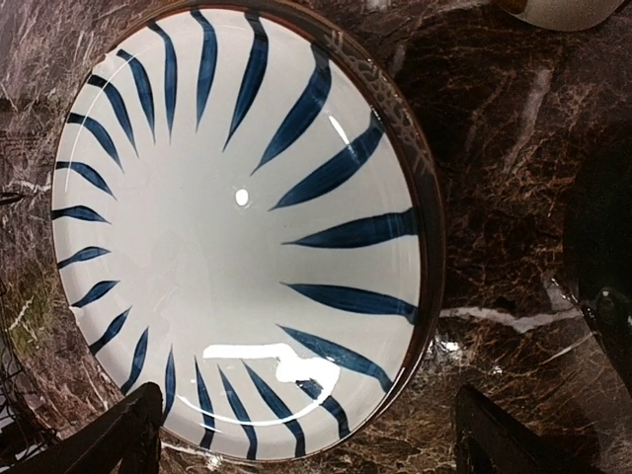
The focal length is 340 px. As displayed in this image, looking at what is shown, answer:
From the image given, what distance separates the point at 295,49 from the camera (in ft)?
0.307

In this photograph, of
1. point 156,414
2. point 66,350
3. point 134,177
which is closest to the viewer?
point 156,414

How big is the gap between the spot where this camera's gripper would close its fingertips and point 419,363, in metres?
0.037

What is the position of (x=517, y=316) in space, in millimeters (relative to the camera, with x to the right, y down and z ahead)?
(79, 30, 108)

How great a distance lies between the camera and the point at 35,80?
20.5 cm

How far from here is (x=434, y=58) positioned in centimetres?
10.2

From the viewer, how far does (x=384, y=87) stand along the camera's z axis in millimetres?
88

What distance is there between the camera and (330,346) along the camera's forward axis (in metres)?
0.117

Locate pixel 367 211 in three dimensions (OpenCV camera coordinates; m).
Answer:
(0.018, -0.008, 0.101)

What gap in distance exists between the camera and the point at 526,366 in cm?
10.9

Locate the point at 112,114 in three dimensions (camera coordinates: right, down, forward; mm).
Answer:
(-95, -60, 139)

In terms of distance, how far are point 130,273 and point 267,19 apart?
0.132 metres

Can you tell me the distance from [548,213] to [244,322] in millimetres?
122

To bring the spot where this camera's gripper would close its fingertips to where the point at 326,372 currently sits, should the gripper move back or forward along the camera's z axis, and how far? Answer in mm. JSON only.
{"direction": "forward", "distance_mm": 26}

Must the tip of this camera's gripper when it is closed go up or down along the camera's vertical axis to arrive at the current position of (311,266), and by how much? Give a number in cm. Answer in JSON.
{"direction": "up", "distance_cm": 4.2}

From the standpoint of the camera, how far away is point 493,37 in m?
0.092

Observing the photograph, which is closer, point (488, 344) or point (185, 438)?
point (488, 344)

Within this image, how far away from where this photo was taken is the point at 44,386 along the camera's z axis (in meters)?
0.326

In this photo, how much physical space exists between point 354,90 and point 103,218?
0.142 metres

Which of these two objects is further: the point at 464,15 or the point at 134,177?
the point at 134,177

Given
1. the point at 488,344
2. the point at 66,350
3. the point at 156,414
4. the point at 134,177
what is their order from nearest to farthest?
1. the point at 156,414
2. the point at 488,344
3. the point at 134,177
4. the point at 66,350

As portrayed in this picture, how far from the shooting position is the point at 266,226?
4.68 inches

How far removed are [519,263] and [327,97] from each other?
8.8cm

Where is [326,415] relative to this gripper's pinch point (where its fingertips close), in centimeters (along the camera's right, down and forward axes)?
(0.7, 1.8, 2.7)

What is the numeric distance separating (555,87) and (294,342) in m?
0.134

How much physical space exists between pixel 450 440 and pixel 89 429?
14.5 centimetres

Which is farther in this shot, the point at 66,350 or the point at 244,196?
the point at 66,350
